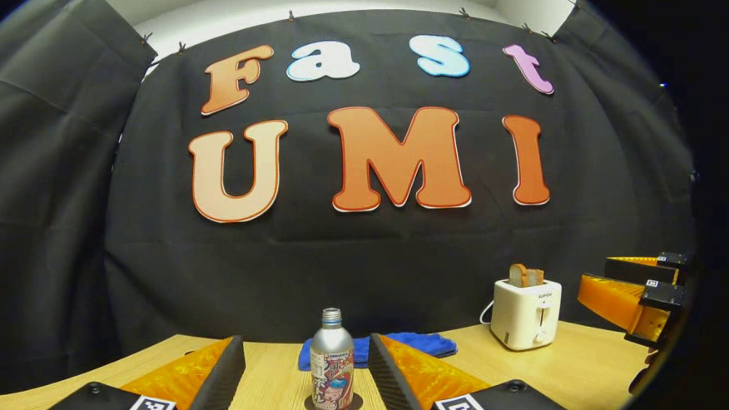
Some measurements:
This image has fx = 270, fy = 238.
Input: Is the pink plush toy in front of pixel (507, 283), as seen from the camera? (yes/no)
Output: not in view
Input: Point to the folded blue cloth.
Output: (433, 344)
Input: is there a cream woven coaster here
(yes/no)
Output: no
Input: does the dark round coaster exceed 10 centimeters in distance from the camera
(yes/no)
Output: yes
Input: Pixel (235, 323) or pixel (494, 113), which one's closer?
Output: pixel (235, 323)
